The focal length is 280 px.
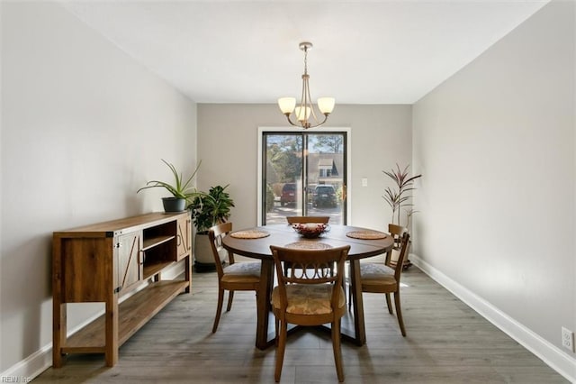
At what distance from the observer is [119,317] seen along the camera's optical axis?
7.60ft

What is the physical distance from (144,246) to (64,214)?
0.59m

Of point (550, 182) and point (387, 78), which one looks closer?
point (550, 182)

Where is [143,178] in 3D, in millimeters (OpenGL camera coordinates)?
(-1553, 150, -3045)

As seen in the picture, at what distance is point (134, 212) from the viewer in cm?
289

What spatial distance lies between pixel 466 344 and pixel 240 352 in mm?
1708

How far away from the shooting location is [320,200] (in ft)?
14.8

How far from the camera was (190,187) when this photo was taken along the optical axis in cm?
420

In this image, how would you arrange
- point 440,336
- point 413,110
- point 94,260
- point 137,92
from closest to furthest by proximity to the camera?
point 94,260
point 440,336
point 137,92
point 413,110

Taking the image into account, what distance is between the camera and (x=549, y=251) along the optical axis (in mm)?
1969

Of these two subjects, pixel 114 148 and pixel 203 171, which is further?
pixel 203 171

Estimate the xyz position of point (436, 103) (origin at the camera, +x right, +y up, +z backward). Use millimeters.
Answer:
(1908, 1136, -3627)

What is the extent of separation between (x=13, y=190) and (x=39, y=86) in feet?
2.28

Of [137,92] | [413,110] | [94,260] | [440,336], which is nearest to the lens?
[94,260]

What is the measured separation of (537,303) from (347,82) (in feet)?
9.14

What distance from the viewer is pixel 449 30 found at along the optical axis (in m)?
2.30

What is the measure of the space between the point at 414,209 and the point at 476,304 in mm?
1740

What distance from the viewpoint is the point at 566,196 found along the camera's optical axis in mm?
1841

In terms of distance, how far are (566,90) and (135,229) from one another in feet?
10.2

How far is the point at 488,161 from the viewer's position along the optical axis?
8.61 feet

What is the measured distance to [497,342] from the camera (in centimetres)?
218

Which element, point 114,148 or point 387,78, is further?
point 387,78

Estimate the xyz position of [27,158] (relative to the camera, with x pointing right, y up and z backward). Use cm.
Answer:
(-162, 21, -177)
